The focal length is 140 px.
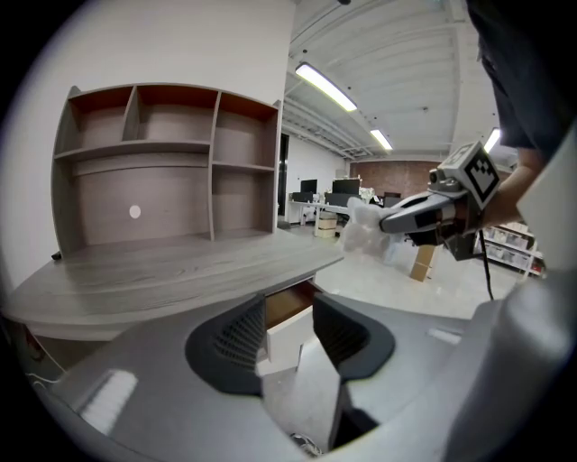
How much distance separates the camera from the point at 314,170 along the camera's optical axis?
14.097 feet

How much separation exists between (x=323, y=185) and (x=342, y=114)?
2464 millimetres

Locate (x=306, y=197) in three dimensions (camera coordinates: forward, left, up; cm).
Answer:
(339.9, -40.3, 83.7)

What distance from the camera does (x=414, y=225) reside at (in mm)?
144

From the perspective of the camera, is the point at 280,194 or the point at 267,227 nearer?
the point at 267,227

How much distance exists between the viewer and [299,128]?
129.03 inches

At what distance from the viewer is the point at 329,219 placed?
10.075ft

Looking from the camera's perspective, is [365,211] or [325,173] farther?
[325,173]

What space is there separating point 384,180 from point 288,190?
3590 millimetres

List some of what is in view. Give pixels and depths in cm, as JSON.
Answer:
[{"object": "drawer", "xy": [287, 307], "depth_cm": 34.7}]

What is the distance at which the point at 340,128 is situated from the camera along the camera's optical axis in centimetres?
304.1

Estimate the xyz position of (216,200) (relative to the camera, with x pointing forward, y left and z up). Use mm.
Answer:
(541, 318, 126)

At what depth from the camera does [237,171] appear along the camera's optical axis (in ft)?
1.77

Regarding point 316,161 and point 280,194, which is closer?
point 280,194

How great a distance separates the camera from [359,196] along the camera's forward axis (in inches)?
88.83

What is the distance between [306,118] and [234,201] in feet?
10.77

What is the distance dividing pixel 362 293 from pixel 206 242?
145.2 cm

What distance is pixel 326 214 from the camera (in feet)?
10.30
